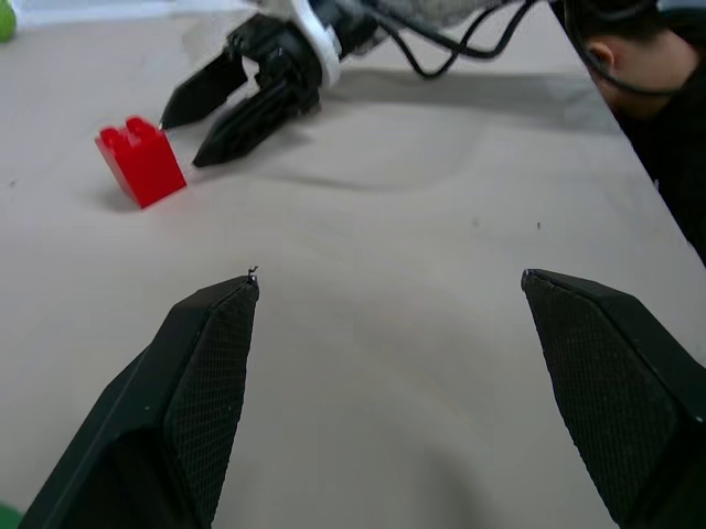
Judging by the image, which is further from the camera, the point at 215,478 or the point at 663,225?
the point at 663,225

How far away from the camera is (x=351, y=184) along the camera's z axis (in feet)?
0.824

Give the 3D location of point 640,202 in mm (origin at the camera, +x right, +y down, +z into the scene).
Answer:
(147, -32, 220)

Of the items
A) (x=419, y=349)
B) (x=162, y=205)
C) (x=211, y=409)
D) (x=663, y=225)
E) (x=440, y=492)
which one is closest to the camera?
(x=211, y=409)

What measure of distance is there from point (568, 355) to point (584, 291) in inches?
0.51

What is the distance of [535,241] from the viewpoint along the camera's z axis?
204mm

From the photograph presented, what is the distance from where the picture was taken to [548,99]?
1.015ft

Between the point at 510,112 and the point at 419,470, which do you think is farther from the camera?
the point at 510,112

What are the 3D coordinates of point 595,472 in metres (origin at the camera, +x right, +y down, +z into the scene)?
(0.041, 0.036, 0.073)

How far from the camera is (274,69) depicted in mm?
259

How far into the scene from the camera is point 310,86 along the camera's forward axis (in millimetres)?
272

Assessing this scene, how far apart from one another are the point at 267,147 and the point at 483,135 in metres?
0.142

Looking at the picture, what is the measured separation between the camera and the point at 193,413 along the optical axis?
0.064 meters

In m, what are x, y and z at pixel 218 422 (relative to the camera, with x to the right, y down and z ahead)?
(-0.023, 0.027, 0.073)

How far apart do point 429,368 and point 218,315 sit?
9.7 centimetres

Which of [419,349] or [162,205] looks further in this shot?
[162,205]

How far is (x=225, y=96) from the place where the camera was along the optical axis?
323 millimetres

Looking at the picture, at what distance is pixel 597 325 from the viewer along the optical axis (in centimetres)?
7.3

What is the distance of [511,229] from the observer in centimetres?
21.2

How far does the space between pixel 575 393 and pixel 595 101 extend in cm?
29.8

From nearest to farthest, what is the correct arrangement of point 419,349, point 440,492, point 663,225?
point 440,492 < point 419,349 < point 663,225

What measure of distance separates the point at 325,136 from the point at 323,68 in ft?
0.143
